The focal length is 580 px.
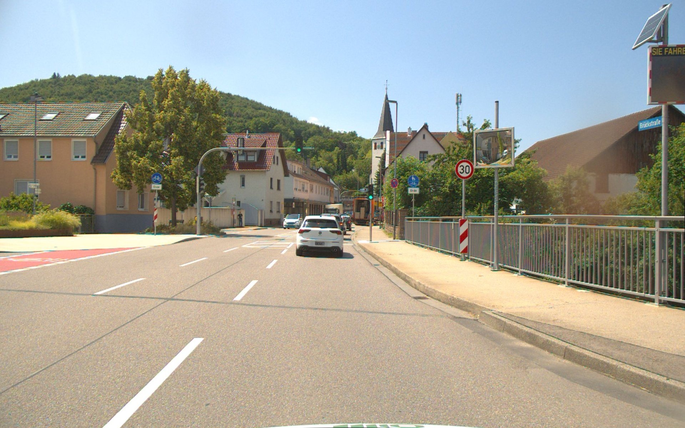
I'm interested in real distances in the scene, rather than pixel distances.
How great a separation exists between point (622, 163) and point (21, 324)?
4465 centimetres

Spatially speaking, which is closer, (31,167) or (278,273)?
(278,273)

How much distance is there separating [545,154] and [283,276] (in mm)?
48530

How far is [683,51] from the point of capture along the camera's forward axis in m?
8.62

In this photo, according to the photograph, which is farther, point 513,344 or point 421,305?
point 421,305

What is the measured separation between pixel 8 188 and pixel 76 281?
35959 millimetres

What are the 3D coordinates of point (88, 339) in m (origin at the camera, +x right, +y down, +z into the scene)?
(-3.07, 1.46, 6.82)

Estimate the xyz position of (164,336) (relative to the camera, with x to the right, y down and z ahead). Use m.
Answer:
(-2.24, 1.46, 7.03)

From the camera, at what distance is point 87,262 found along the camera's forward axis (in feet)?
53.9

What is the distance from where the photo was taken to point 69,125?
43222 millimetres

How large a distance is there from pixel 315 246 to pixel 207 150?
2090 centimetres

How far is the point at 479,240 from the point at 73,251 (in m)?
14.0

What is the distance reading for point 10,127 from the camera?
1714 inches

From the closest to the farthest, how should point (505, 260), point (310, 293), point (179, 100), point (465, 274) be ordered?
point (310, 293) < point (465, 274) < point (505, 260) < point (179, 100)

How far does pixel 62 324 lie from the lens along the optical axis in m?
7.76

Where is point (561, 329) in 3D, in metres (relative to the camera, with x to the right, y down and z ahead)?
(2.58, 1.37, 6.96)

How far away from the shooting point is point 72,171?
41832 millimetres

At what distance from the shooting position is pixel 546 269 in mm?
11746

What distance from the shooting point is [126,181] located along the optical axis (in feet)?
129

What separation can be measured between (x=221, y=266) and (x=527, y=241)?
27.0ft

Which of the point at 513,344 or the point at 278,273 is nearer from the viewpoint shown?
the point at 513,344

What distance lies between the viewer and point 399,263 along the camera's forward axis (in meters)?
16.7

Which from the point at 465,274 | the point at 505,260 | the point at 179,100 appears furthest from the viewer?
the point at 179,100
